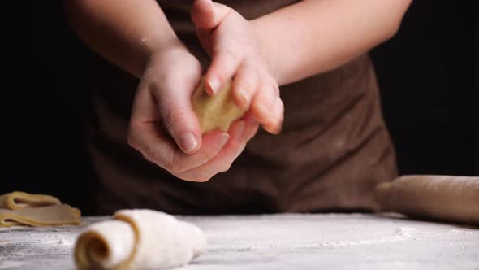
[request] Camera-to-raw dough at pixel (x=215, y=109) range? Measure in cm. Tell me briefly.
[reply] The raw dough at pixel (x=215, y=109) sits about 94.9 cm away.
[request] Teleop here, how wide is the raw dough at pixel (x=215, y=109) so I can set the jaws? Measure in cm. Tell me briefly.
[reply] Looks like 5.5 cm.
